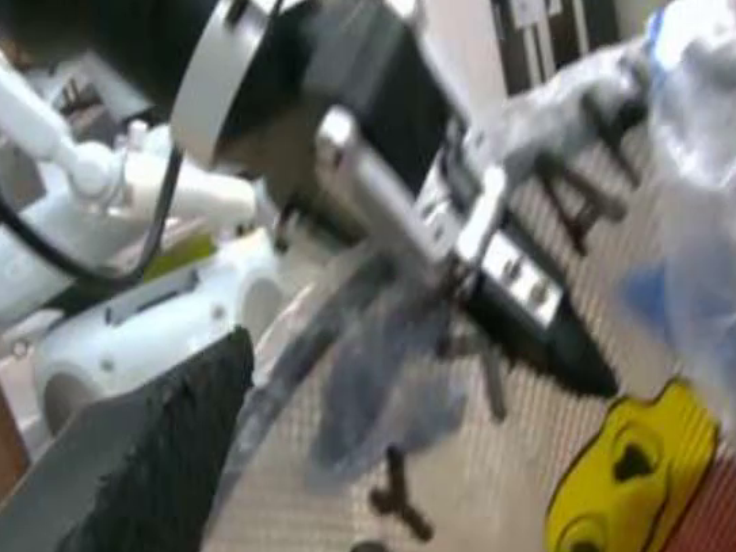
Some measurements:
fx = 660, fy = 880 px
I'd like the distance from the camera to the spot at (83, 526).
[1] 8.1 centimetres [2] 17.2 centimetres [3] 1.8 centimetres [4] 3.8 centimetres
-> 1
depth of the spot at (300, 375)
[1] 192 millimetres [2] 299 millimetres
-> 1
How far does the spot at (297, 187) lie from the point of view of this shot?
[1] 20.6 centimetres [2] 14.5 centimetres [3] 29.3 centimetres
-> 1
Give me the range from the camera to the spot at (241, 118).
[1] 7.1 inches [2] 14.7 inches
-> 1
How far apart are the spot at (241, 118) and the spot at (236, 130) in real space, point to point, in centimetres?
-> 0.4 centimetres
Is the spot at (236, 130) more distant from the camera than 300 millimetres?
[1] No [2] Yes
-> 1
